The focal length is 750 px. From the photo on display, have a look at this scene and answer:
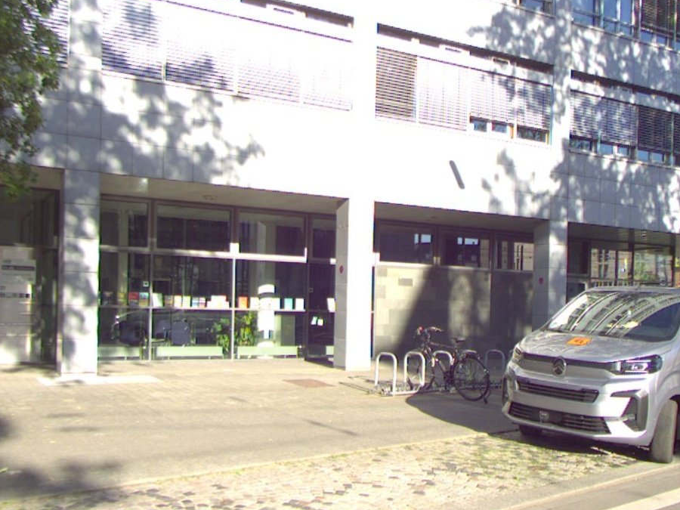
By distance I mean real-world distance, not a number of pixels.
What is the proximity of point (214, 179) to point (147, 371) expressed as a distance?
3.89 metres

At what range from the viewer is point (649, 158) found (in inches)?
842

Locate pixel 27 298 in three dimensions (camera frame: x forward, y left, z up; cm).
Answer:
(1560, 657, -90)

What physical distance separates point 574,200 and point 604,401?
13020 millimetres

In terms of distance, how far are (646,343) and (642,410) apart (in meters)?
0.69

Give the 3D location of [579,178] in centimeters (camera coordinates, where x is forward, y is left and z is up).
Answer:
(2007, -629, 190)

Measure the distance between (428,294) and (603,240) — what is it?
866 cm

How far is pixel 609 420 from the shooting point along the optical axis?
766cm

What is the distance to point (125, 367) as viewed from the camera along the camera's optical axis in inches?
590

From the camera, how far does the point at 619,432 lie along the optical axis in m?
7.63

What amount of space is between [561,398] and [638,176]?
14.8 m

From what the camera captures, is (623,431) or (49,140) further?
(49,140)

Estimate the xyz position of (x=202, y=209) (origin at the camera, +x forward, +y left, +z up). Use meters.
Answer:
(19.42, 3.56, 1.11)

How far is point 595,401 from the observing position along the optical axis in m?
7.76

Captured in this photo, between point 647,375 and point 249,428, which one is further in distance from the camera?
point 249,428

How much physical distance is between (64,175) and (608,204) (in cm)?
1404

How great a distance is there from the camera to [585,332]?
853 centimetres

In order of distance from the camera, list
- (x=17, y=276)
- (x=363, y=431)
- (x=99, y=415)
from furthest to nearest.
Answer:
(x=17, y=276) → (x=99, y=415) → (x=363, y=431)

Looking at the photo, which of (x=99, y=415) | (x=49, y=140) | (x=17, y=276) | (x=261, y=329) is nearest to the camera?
(x=99, y=415)

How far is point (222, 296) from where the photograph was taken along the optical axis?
1778 cm

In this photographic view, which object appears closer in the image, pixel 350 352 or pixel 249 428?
pixel 249 428

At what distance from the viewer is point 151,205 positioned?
1701cm

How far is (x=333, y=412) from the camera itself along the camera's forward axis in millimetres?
9920
